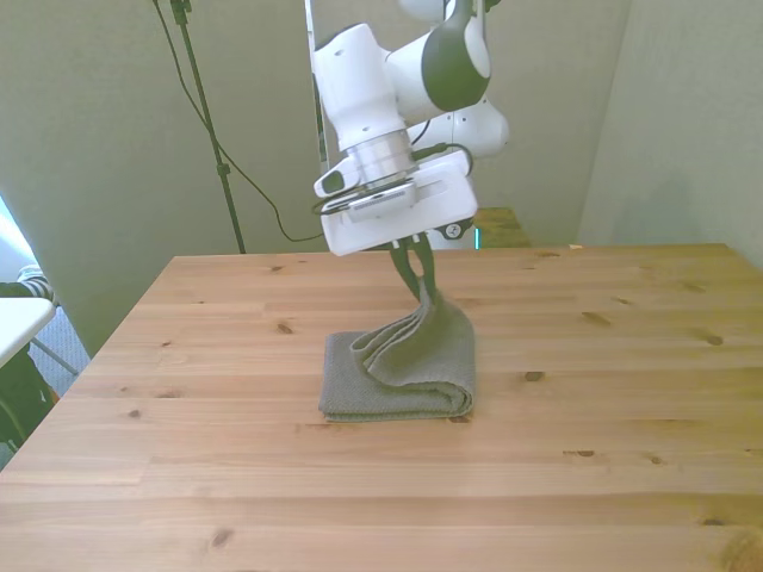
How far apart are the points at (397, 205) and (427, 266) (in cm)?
8.9
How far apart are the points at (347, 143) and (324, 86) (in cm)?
6.8
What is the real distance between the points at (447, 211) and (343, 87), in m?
0.188
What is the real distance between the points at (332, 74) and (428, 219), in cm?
20.3
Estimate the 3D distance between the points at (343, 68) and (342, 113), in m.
0.048
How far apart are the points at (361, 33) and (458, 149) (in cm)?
17.1
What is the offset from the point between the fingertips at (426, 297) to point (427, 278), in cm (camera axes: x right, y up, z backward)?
0.0, 2.6, 2.1
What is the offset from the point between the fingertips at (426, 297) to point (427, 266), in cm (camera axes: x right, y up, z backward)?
-0.1, 4.1, 2.6
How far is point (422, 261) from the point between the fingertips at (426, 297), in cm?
5.5
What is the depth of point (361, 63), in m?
0.528
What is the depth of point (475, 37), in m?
0.546
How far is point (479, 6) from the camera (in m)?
0.616
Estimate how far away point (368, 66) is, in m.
0.532
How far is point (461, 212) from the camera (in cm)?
57.9
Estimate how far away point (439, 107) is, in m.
0.584
